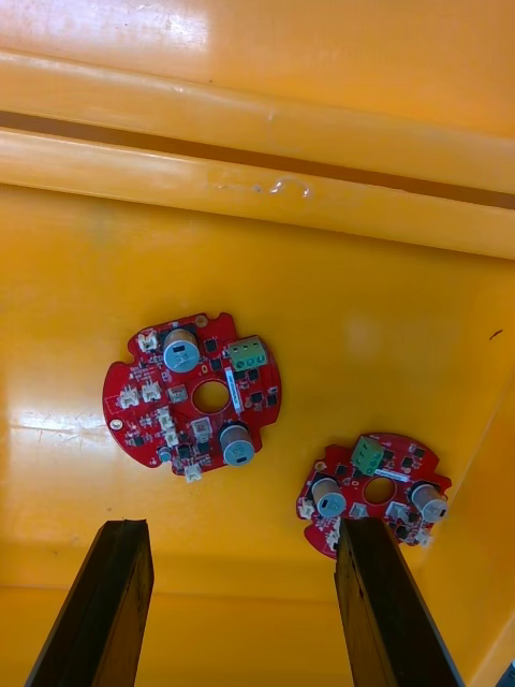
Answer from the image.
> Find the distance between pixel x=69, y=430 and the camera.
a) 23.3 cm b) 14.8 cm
a) 23.3 cm
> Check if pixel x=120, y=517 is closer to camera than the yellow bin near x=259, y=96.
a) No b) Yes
a) No
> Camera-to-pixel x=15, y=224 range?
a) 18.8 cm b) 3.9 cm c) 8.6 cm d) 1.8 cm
a) 18.8 cm
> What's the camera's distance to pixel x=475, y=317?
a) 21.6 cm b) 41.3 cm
a) 21.6 cm
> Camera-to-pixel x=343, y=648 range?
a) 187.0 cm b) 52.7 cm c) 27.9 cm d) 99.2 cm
c) 27.9 cm
